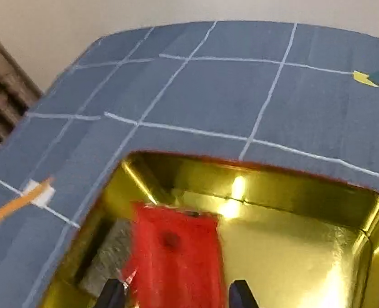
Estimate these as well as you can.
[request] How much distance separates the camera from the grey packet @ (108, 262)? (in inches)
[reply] roughly 6.5 in
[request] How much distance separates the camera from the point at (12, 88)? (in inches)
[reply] roughly 32.9 in
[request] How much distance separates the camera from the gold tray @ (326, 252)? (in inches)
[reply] roughly 6.0 in
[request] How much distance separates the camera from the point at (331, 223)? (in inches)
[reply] roughly 6.3 in
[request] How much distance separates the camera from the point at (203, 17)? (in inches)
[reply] roughly 16.7 in
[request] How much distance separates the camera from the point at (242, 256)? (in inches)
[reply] roughly 6.7 in
